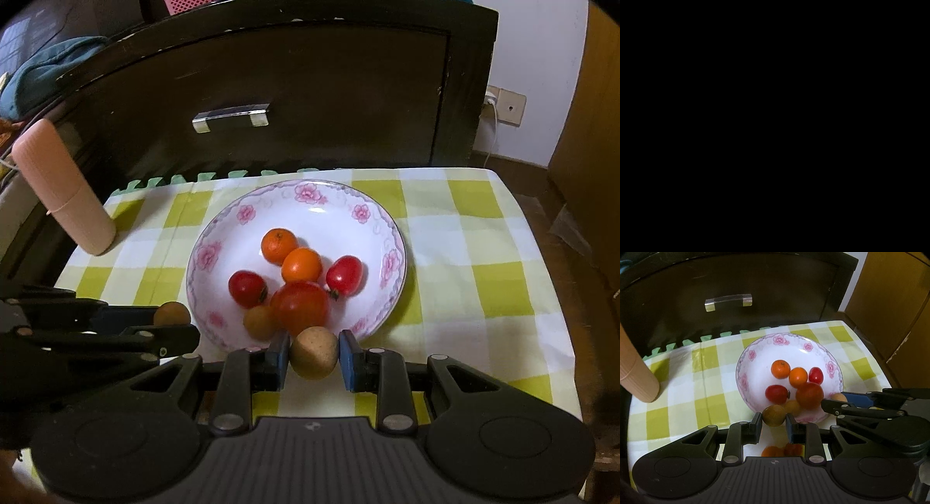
From where the picture was taken, the spot at column 455, row 158 is about 286 mm away.
A straight line from the spot at column 192, row 341 to the checked yellow-and-white tablecloth at column 485, row 240 would be 262 mm long.
A string stretched from the tan round fruit at column 313, row 352 to the spot at column 340, row 223 would measure 163 mm.
Measured from the camera, the checked yellow-and-white tablecloth at column 485, row 240 is 245 mm away.
Of the spot at column 166, row 137 and the tan round fruit at column 313, row 352, the lower depth value goes to the tan round fruit at column 313, row 352.
The straight-line distance between the spot at column 367, row 90 and the spot at column 218, row 34 is 162 mm.
The camera is separated from the spot at column 181, row 298 by 254 mm.
